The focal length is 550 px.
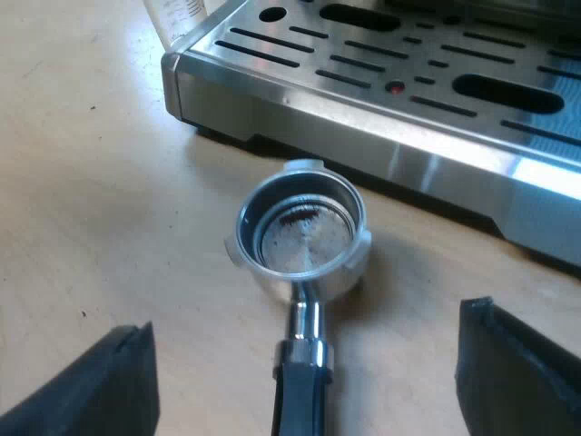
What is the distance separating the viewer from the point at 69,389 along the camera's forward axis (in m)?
0.080

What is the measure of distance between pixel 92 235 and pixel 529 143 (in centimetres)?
25.7

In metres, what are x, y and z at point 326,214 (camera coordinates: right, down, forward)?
(0.013, -0.006, 0.266)

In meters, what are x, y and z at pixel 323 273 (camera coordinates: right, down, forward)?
(0.010, 0.019, 0.230)

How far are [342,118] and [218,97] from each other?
3.53 inches

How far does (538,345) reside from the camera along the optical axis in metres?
0.087

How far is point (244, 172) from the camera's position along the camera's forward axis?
1.195 ft

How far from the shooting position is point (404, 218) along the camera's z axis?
319 millimetres

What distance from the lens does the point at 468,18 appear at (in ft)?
1.094

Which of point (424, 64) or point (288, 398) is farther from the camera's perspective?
point (424, 64)

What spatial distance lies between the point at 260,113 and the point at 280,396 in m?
0.175

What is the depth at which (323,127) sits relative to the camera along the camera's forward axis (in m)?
0.311

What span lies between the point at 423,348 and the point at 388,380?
0.023 meters

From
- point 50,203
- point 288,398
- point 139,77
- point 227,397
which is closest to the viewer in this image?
point 288,398

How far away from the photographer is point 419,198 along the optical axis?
1.028 ft

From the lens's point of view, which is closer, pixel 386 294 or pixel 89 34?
pixel 386 294

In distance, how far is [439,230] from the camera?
30.9 centimetres

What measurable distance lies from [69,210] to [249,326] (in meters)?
0.160

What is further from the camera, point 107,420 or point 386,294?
point 386,294

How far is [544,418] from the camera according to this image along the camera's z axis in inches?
3.19

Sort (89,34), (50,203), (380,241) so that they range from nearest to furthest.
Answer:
(380,241) → (50,203) → (89,34)

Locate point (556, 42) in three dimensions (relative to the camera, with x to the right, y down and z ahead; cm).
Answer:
(14.1, -10.2, 30.7)

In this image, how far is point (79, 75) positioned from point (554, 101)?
14.59 inches
